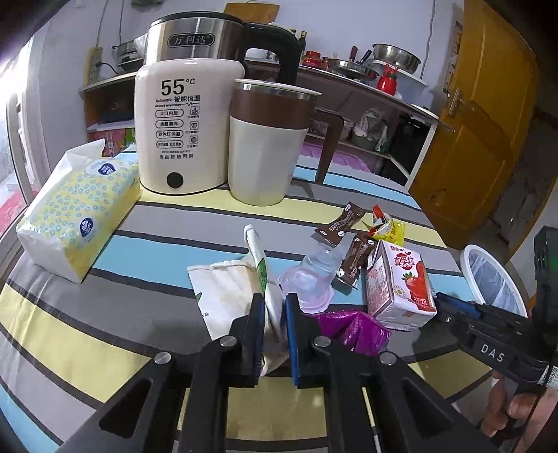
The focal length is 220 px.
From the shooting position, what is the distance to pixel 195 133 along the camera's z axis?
0.192 metres

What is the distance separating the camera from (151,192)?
0.749ft

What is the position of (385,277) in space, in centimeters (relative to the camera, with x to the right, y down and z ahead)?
(8.6, 2.6, 15.2)

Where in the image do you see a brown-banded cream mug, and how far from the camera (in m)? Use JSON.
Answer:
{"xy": [268, 139], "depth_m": 0.185}

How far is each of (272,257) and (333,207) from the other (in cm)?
12.9

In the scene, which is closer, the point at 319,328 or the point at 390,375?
the point at 390,375

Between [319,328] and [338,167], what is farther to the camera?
[338,167]

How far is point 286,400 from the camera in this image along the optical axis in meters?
0.107

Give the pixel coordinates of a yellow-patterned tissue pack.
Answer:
(76, 216)

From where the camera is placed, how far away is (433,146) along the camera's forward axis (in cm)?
82.1

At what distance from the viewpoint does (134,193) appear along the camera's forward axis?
0.198 metres

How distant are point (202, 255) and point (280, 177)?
0.116 meters

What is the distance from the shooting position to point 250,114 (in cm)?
17.0

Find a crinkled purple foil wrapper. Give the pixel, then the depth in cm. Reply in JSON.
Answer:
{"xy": [352, 328], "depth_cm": 10.9}

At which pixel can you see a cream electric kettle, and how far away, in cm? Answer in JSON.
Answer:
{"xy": [184, 122], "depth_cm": 17.9}

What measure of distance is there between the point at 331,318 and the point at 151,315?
122 mm

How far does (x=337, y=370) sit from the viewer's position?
0.200 ft

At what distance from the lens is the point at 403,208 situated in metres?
0.323

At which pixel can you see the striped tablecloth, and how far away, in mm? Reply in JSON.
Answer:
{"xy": [104, 334], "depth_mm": 106}

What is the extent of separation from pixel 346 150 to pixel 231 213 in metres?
1.107

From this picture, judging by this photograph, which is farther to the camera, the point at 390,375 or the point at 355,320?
the point at 355,320

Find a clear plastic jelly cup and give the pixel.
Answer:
(309,278)

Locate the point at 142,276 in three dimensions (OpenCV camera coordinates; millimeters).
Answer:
(-109, 27, 149)
